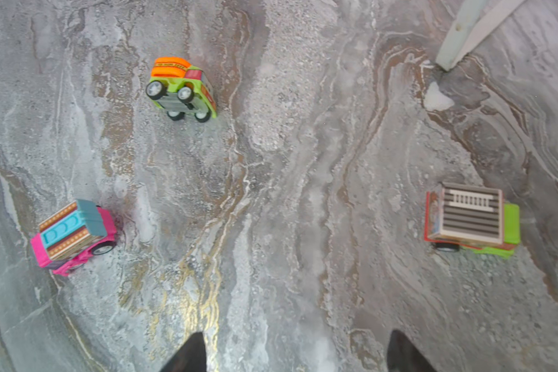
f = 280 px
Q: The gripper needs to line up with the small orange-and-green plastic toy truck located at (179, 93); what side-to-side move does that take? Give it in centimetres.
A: 7.9 to the left
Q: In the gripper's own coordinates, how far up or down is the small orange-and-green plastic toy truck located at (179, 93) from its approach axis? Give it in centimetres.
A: 5.7 up
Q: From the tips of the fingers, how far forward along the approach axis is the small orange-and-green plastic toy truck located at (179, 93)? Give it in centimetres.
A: 13.5
